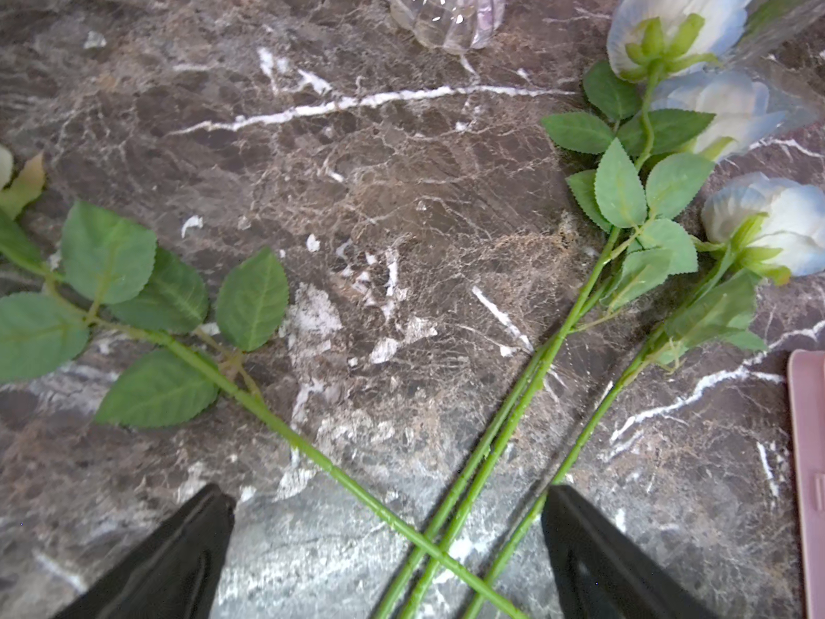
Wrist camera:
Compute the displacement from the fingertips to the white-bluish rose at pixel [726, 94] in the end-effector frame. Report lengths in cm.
right: 22.2 cm, up: 9.8 cm, forward: 20.0 cm
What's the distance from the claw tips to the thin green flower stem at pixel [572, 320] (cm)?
18.0 cm
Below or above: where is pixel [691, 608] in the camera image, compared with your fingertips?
below
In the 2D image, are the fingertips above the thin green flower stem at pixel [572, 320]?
no
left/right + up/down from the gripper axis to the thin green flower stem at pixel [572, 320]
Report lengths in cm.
right: 11.8 cm, down: 2.3 cm
